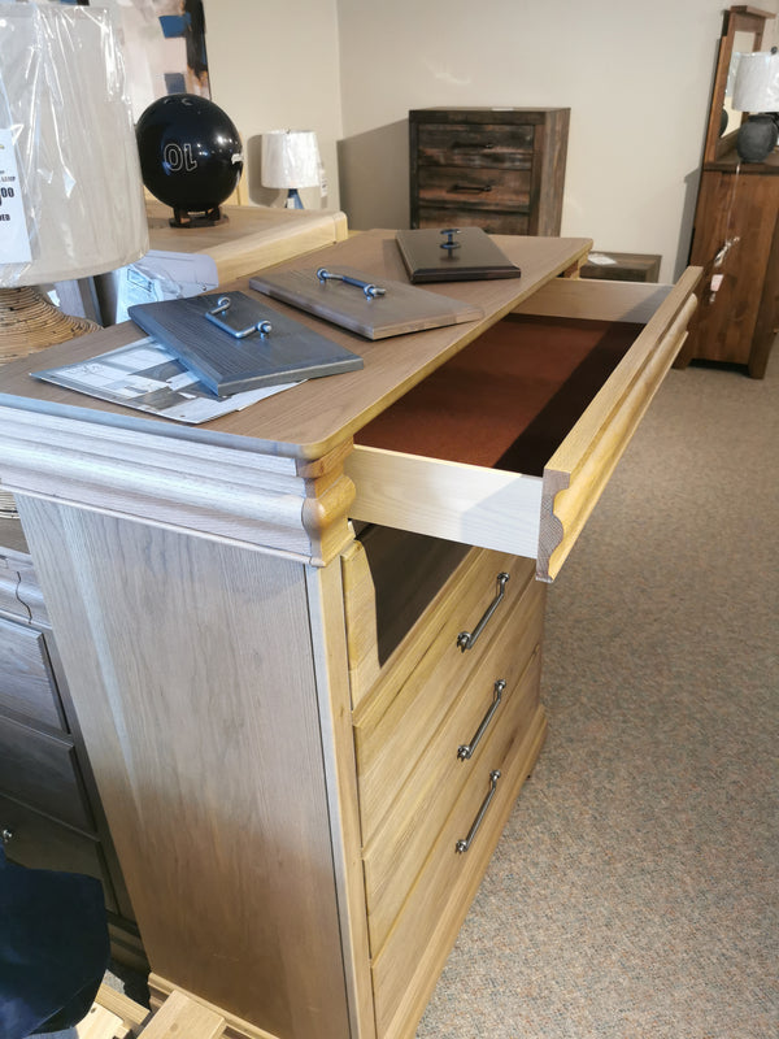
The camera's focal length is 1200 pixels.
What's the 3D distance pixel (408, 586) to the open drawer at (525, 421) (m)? 0.35
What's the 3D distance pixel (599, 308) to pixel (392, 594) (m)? 0.88
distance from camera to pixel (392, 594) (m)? 2.09
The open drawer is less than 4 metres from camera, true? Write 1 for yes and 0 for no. 1
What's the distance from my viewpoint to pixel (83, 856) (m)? 2.46
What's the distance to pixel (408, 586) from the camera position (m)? 2.11
